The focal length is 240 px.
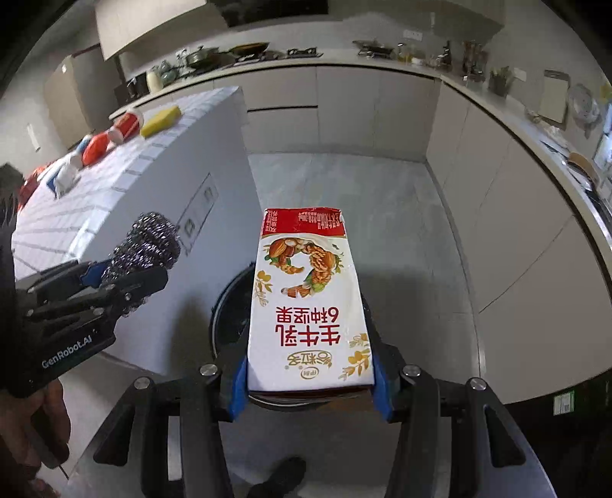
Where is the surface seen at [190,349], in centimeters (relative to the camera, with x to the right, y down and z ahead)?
(-27.0, 19.5, 46.3)

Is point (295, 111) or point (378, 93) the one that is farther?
point (295, 111)

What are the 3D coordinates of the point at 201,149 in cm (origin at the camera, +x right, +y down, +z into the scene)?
(-22.6, -24.1, 41.5)

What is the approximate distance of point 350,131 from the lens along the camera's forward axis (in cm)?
153.0

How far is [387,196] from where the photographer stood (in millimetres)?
1415

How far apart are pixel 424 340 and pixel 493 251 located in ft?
1.632

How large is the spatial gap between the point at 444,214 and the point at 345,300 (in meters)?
1.520

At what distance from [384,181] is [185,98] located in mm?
1352

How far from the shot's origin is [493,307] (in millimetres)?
745

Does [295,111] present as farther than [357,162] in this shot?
No

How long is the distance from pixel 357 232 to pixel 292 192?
52.3 centimetres

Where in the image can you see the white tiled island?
(126, 184)

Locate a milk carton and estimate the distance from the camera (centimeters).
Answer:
[308, 299], 10.3 centimeters

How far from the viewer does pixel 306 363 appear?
0.279 ft

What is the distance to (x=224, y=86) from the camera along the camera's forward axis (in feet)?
4.152

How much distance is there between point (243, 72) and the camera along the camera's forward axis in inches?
47.09

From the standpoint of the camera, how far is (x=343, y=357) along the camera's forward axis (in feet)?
0.283

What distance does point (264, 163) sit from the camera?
5.649 feet

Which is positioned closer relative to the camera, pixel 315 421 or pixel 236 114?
pixel 236 114
